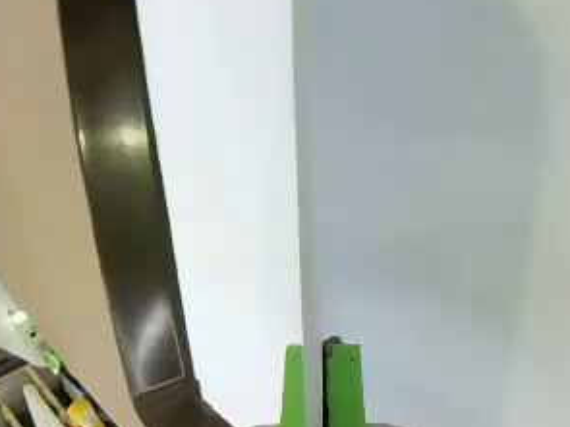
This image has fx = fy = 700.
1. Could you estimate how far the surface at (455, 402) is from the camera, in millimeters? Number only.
198
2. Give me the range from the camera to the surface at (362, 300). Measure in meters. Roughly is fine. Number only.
0.21
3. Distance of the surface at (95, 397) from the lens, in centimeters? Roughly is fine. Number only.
55
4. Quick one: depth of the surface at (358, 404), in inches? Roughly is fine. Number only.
5
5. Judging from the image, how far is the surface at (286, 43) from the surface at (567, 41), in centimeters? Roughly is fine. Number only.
9
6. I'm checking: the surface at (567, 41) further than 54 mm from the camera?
Yes.
